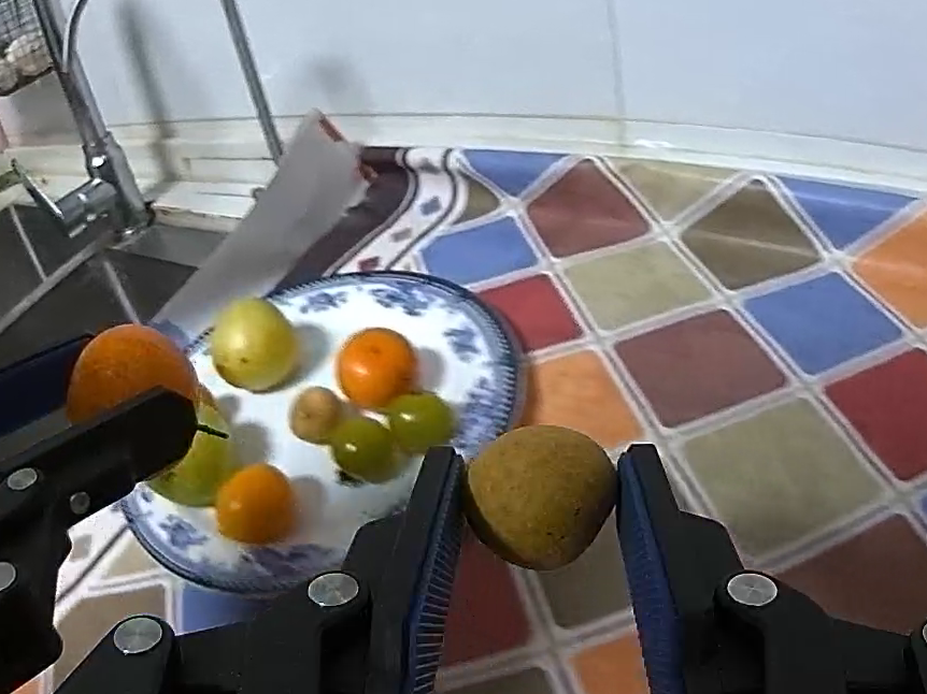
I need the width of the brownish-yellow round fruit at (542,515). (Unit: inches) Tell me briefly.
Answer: The brownish-yellow round fruit at (542,515): about 1.1 in.
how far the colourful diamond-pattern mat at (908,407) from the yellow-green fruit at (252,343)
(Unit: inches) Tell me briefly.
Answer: About 12.8 in apart.
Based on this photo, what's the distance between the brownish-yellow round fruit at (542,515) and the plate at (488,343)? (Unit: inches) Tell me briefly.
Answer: Estimated: 9.0 in.
